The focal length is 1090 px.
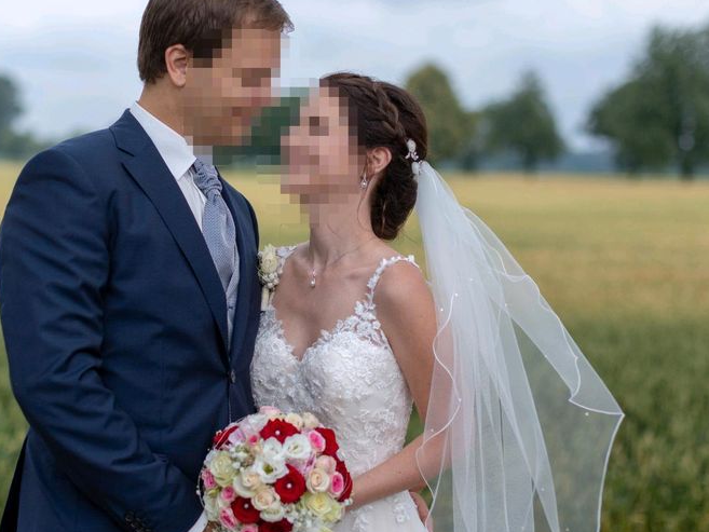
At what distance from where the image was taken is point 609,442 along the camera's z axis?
11.9ft

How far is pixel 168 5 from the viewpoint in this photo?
2779 mm

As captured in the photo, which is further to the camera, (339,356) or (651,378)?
(651,378)

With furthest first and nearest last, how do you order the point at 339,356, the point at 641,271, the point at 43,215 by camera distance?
the point at 641,271 → the point at 339,356 → the point at 43,215

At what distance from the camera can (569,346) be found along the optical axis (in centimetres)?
366

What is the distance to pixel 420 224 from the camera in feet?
12.0

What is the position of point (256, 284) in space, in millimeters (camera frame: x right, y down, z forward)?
(-289, 54, 3202)

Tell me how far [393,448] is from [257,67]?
1291 mm

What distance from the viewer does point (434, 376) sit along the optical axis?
3222 mm

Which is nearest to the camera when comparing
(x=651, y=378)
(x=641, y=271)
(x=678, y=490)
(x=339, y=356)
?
(x=339, y=356)

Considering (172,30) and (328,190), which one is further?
(328,190)

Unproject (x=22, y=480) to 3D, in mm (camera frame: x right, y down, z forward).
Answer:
(-925, 598, 3010)

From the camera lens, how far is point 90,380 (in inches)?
102

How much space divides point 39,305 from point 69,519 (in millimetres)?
596

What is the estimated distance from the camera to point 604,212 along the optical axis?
46.0 m

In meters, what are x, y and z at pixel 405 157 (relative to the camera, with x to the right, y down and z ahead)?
(0.16, -0.35, 3.49)

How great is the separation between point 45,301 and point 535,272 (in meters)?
21.6

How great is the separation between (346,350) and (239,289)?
0.39 m

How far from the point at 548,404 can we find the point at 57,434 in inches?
68.6

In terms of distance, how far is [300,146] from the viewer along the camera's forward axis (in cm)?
317

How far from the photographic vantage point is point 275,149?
3.11 metres

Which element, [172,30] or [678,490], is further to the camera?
[678,490]

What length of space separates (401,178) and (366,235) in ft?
0.86
